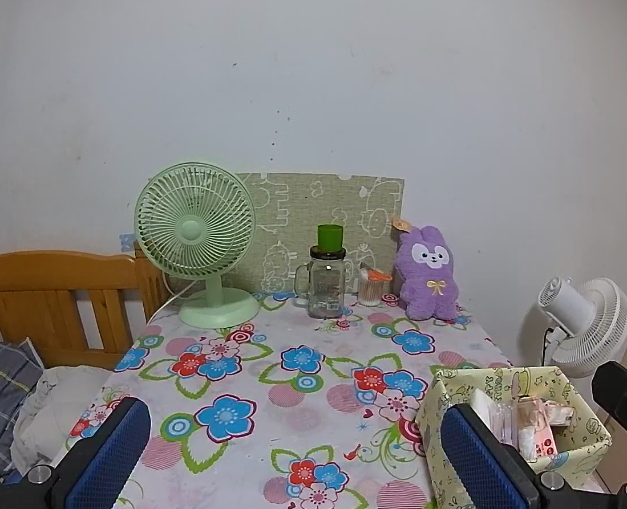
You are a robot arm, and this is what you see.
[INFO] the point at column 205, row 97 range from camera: 70.5 centimeters.
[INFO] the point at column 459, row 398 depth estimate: 37.9 centimeters.
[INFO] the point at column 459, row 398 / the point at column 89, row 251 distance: 87.7 centimeters.
